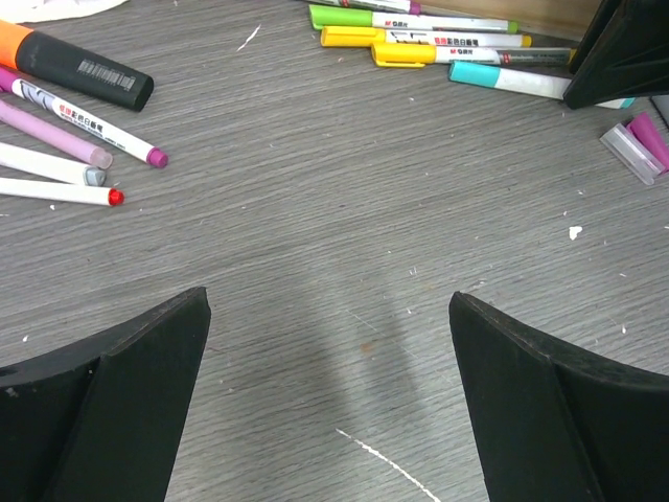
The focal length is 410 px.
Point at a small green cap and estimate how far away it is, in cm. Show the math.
Location: (336, 20)
Opposite edges: (312, 17), (371, 17)
Apparent size = 371 − 312 = 59 px
Physical size ≈ 3.9 cm
Depth = focal length × physical size ÷ apparent size = 410 × 3.9 ÷ 59 = 27.1 cm
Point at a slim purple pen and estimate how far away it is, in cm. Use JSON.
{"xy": [94, 156], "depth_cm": 22.9}
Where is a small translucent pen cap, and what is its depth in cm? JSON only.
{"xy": [619, 140], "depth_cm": 25.7}
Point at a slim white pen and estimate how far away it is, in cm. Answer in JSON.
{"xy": [47, 166], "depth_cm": 22.7}
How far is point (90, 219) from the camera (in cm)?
22.9
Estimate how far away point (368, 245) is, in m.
0.24
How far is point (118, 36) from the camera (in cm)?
26.1
